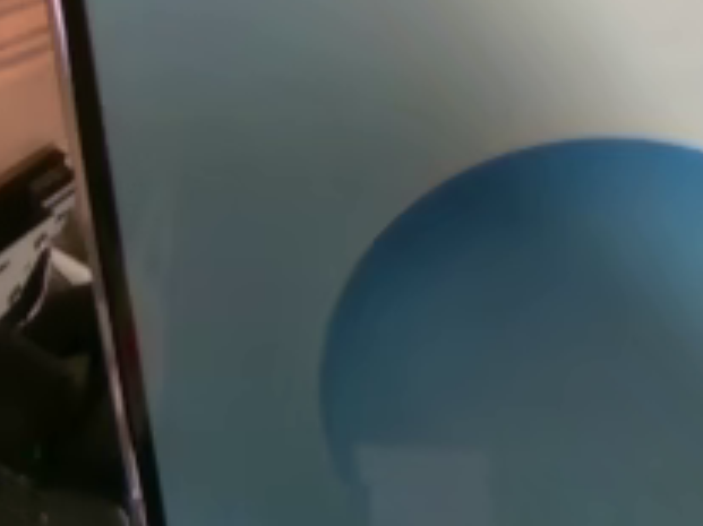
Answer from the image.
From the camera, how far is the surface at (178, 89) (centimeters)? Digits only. 7.6
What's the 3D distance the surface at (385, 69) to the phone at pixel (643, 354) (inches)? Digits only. 1.0
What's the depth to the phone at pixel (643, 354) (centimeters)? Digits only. 7.5
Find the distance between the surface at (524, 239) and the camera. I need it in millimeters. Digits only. 74
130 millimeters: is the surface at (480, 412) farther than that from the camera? no
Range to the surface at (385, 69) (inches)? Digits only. 2.8
